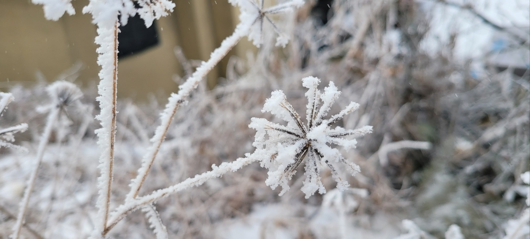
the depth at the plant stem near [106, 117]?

The plant stem near [106, 117] has a depth from the camera of 5.9 inches.

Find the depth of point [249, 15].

The picture puts point [249, 15] at a depth of 6.8 inches.

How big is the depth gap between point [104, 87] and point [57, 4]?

Relative to point [57, 4], point [104, 87] is further back by 1.0 inches.

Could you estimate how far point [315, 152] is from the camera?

Point [315, 152] appears at a camera distance of 5.8 inches.

